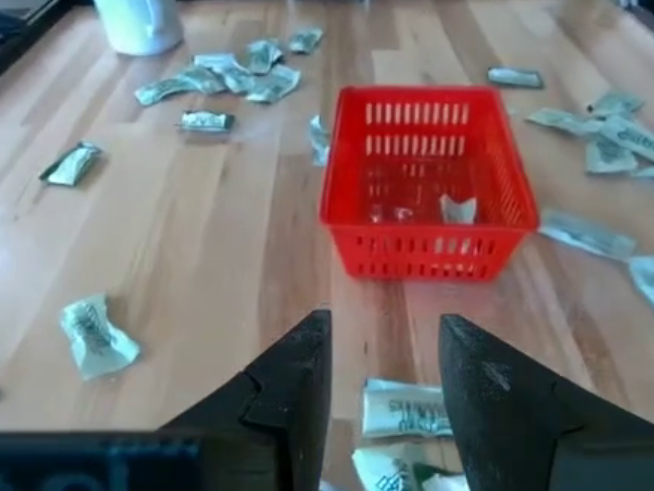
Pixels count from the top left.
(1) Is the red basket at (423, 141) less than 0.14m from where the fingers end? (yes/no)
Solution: No.
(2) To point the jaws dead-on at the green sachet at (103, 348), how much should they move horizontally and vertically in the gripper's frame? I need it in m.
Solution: left by 0.145 and down by 0.083
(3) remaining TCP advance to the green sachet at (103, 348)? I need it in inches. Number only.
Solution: 5.3
